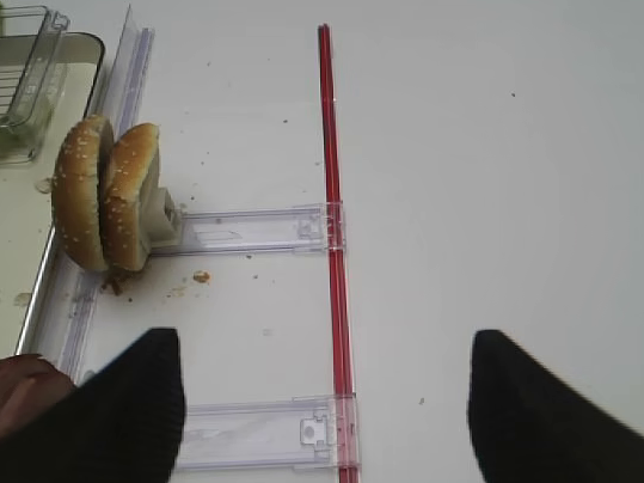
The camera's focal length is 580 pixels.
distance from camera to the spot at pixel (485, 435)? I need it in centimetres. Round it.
around 11 cm
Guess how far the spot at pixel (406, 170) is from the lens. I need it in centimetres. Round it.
around 44 cm
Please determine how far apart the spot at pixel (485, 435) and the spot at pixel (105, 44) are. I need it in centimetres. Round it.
around 52 cm
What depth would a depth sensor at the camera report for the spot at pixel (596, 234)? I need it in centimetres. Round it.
around 40 cm
